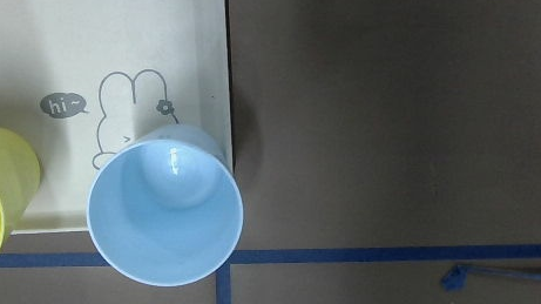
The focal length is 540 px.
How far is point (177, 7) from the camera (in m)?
0.32
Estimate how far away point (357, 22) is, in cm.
32.6
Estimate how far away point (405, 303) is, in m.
0.37
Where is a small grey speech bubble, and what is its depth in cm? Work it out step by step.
Location: (60, 105)
Edges: (40, 105), (86, 105)
Apparent size = 86 - 40 = 46 px
True size ≈ 2.8 cm
Depth = focal length × true size / apparent size = 540 × 2.8 / 46 = 32.9 cm
